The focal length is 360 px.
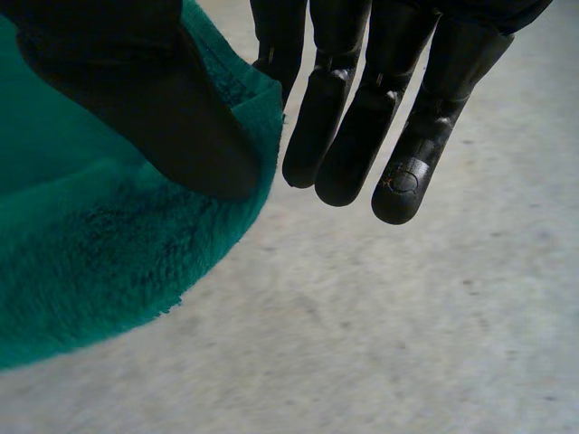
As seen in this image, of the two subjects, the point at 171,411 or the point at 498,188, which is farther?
the point at 498,188

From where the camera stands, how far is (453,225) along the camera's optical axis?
71.0 centimetres

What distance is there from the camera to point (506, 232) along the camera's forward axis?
0.728 m

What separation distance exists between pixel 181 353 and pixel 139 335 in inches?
2.75

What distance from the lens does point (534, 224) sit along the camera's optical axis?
74.5cm

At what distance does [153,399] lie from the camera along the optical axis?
0.526 m

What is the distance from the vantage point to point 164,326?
558 millimetres

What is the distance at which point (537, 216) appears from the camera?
2.470ft

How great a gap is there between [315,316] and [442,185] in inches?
15.03

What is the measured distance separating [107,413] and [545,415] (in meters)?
0.734

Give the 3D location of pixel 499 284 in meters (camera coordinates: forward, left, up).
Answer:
(0.690, -0.417, -0.138)

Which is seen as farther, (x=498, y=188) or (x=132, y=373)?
(x=498, y=188)

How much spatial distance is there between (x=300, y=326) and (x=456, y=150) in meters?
0.504

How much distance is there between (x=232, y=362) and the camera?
56.2 centimetres

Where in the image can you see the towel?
(91, 263)

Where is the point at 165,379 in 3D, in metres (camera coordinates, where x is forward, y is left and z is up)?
(0.537, 0.184, -0.251)

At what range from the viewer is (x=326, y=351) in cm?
59.3
